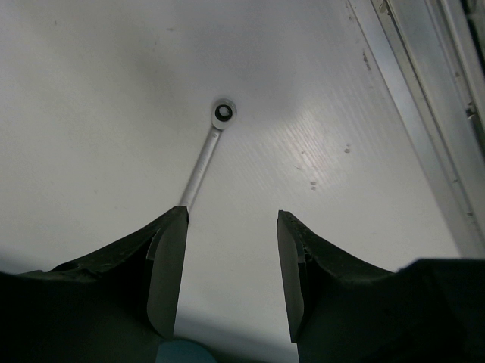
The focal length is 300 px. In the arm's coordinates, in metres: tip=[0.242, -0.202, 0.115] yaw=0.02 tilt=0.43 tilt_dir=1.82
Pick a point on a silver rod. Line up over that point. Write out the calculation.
Silver rod: at (189, 196)
Where the gripper would land: (249, 146)
Gap right in the image ≈ -0.054 m
Gap up in the image ≈ -0.049 m
Image right, in the arm's axes = (cos(yaw), sin(yaw)) = (cos(0.02), sin(0.02)) = (1.000, 0.020)
Image up, in the arm's axes = (-sin(yaw), cos(yaw)) = (-0.020, 1.000)
Move = gap right × image right + gap up × image up = -0.054 × (1.000, 0.020) + (-0.049) × (-0.020, 1.000) = (-0.053, -0.050) m
Target = tip + move = (0.242, -0.202) + (-0.053, -0.050) = (0.189, -0.252) m
Distance to move = √((-0.053)² + (-0.050)²) = 0.073 m
Already lined up (within 0.02 m)? 0.073 ≥ 0.02, so no
